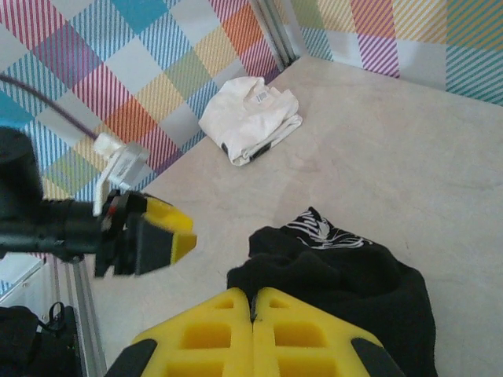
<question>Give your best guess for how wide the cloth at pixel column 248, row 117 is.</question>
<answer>Around 17.1 cm</answer>
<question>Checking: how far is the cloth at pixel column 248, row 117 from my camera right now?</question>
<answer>Around 60.9 cm</answer>
